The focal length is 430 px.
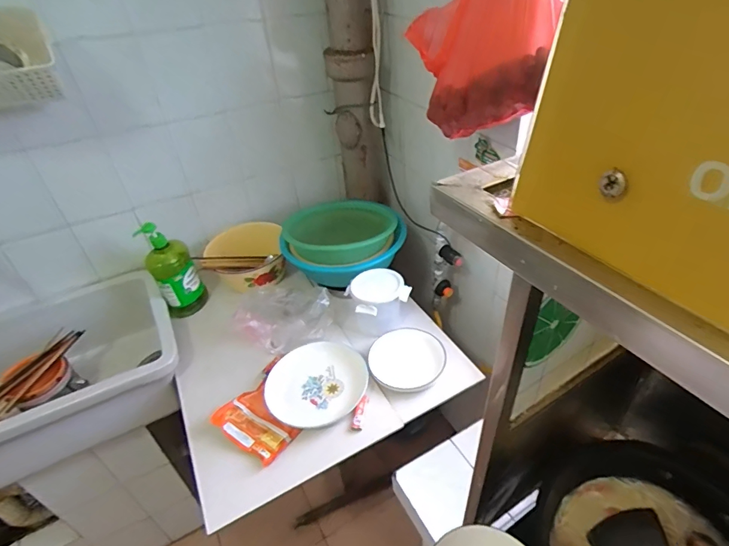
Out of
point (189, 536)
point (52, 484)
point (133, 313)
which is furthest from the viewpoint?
point (189, 536)

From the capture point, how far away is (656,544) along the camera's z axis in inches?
20.70

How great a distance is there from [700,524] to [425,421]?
970 millimetres

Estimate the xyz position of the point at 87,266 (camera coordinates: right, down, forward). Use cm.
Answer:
(-73.2, -1.8, 120.7)

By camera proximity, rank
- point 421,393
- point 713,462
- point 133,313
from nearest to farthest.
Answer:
point 713,462 < point 421,393 < point 133,313

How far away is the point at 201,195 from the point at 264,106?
0.306 m

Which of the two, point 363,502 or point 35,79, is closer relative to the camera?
point 35,79

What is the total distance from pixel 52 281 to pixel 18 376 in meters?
0.251

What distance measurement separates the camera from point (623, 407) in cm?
78.1

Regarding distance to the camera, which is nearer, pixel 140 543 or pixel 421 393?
pixel 421 393

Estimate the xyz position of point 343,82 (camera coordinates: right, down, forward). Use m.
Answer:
(-0.051, -0.485, 1.107)

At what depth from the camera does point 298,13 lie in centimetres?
118.2

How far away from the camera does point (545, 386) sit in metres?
0.530

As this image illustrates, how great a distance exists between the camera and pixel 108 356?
48.28 inches

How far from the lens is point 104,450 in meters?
1.078

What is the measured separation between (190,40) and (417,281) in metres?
0.885

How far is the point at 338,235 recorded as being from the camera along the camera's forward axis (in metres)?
1.291

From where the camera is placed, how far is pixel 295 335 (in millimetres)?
1042

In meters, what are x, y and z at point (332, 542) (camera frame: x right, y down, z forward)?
(-0.096, 0.842, 1.356)

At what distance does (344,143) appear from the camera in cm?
119.8

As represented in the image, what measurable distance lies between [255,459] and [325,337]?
0.315 metres

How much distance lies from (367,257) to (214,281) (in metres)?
0.430

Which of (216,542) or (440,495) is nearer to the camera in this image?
(440,495)
